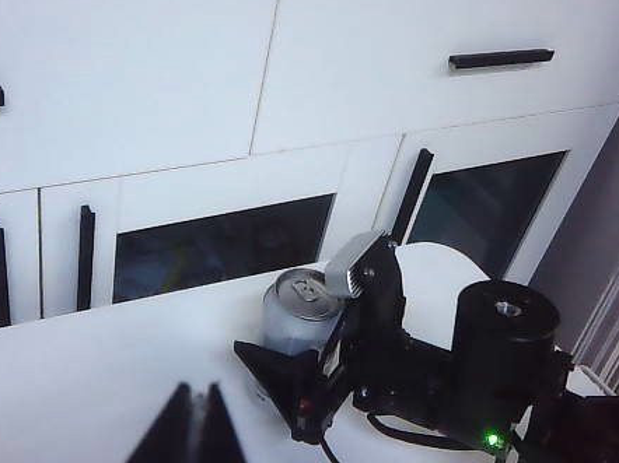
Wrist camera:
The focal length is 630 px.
(1) Relative to the gripper, how far over to the left or right is the can at (301, 311)? Report lengths in cm.
Solution: Roughly 3.7 centimeters to the right for the can at (301, 311).
(2) After a 20 centimeters push forward along its pointing axis, is the end effector still shy of the can at (301, 311)?
Solution: Yes.
